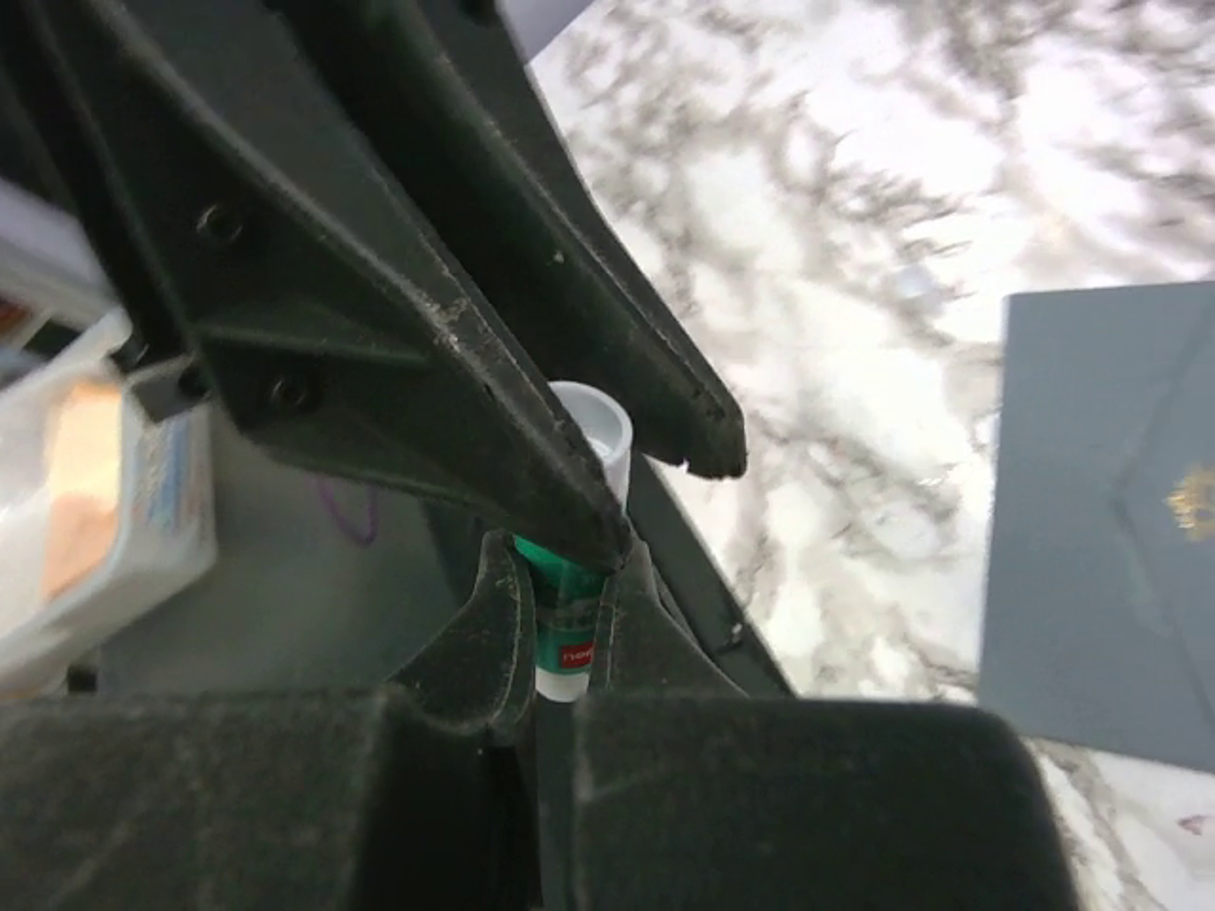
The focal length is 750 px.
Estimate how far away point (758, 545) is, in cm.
41.5
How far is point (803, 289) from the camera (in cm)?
45.2
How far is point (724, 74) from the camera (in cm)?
54.0
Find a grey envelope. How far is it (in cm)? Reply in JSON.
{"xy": [1098, 631], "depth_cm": 32.4}
